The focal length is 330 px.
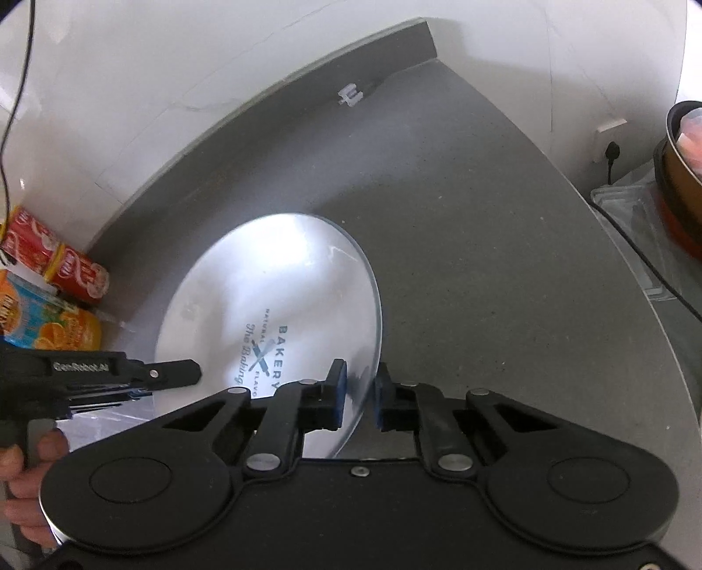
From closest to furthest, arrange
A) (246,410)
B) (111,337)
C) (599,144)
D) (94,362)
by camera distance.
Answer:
(246,410) → (94,362) → (111,337) → (599,144)

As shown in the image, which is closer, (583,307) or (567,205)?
(583,307)

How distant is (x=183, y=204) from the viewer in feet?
1.141

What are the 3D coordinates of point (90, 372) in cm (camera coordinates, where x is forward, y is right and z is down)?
(12.9, -14.8, 4.5)

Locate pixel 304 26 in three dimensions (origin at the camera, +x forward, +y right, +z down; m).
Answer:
(0.235, -0.054, -0.253)

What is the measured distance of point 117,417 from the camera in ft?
0.828

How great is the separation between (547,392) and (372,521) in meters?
0.126

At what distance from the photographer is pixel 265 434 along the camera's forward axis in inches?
2.58

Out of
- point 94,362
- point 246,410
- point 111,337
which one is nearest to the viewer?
point 246,410

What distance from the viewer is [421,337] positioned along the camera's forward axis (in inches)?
6.70

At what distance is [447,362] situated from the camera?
0.159 metres

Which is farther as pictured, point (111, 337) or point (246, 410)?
point (111, 337)

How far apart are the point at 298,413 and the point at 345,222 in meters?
0.166

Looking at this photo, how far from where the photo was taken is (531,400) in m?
0.134

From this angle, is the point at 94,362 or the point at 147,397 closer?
the point at 94,362

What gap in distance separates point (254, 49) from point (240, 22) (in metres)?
0.035

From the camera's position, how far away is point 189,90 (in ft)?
0.840

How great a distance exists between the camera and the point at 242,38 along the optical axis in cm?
22.9

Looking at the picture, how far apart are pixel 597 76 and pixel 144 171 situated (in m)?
0.648

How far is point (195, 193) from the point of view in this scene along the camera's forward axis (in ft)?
1.126

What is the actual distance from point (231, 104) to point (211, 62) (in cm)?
5.6

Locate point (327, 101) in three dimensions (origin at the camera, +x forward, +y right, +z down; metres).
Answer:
(0.298, -0.034, -0.194)
